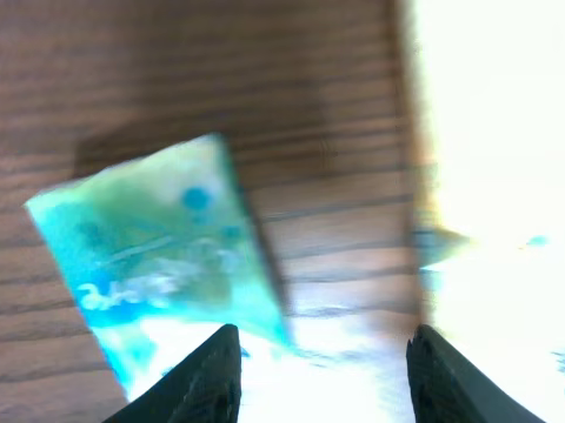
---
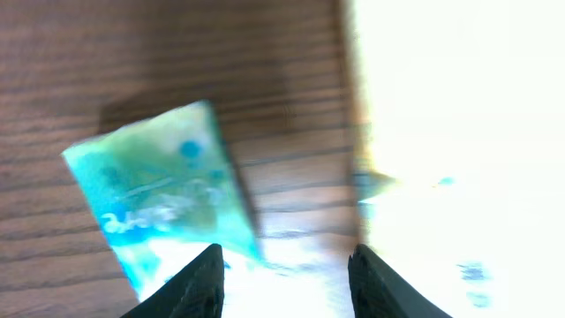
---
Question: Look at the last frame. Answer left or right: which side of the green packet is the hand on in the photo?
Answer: Right.

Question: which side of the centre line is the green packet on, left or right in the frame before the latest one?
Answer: Left.

